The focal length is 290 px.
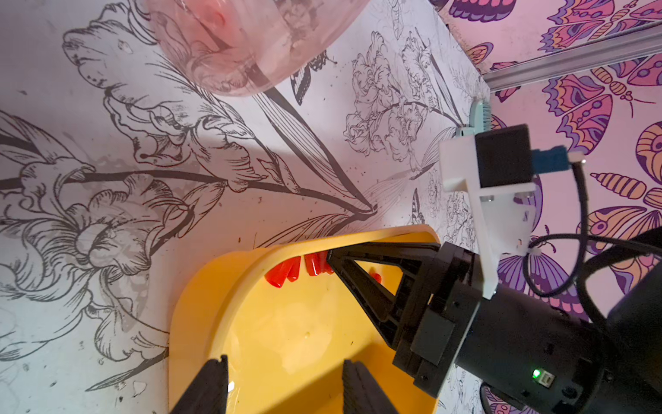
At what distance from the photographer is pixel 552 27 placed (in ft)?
1.882

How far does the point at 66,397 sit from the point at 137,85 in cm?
14.1

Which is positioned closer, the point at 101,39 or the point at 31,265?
the point at 31,265

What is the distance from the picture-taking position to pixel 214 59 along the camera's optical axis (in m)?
0.168

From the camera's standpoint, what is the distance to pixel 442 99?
0.471 meters

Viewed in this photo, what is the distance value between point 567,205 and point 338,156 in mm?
592

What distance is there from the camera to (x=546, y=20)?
0.555 meters

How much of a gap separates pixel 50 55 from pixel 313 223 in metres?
0.183

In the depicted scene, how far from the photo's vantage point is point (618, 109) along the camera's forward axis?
24.41 inches

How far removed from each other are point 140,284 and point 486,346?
18.9 cm

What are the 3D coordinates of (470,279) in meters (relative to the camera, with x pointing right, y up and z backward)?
(0.077, -0.039, -0.177)

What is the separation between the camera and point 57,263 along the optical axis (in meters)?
0.109

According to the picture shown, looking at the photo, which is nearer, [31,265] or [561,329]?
[31,265]

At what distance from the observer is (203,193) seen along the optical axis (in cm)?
16.3

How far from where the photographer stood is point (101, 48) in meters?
0.123

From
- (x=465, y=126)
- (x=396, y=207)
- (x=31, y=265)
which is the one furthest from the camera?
(x=465, y=126)

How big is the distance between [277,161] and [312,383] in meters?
0.170

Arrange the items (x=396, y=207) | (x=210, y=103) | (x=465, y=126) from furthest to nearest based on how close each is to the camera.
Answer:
1. (x=465, y=126)
2. (x=396, y=207)
3. (x=210, y=103)

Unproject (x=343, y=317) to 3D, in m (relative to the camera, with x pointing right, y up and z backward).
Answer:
(0.009, -0.093, -0.263)

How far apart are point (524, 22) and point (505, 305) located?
558 millimetres

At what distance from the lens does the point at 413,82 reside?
1.279 feet

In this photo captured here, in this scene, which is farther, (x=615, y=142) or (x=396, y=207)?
(x=615, y=142)

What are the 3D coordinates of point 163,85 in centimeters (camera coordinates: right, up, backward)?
(-9.1, 6.1, -14.6)
